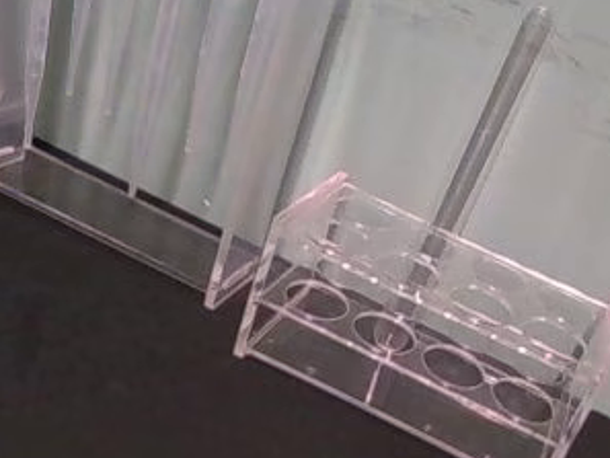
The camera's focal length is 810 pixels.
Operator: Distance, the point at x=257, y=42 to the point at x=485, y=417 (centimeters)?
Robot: 22.4
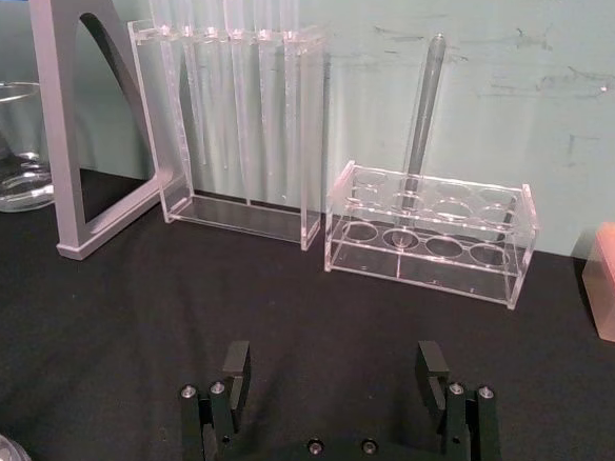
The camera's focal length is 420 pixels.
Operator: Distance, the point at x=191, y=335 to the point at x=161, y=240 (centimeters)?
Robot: 13.1
